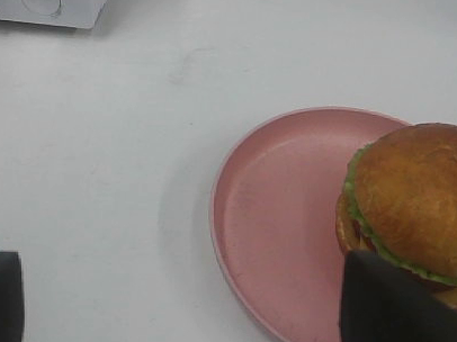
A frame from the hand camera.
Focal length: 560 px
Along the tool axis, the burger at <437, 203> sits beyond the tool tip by 17 cm.
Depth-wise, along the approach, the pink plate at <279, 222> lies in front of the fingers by 25 cm.
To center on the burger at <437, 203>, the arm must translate right.
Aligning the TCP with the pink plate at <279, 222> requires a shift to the right.
